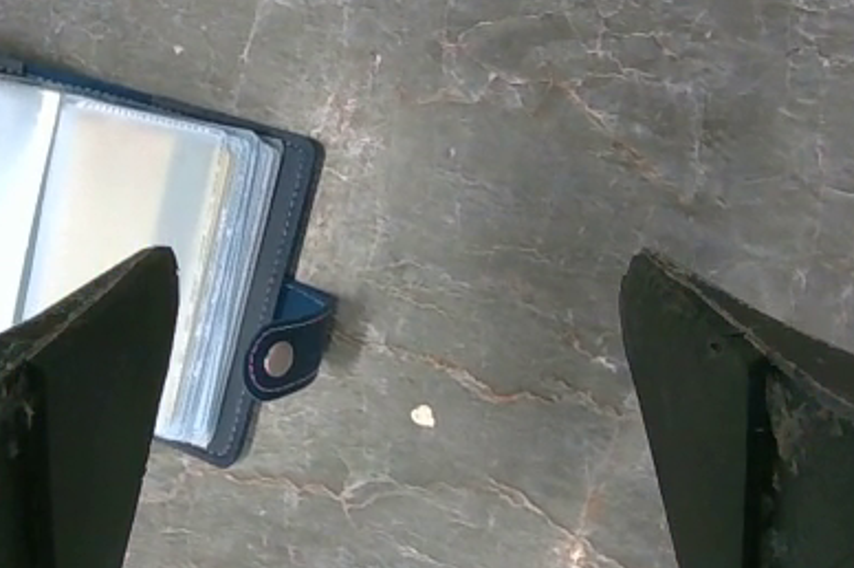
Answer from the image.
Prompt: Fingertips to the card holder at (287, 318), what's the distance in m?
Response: I estimate 0.118 m.

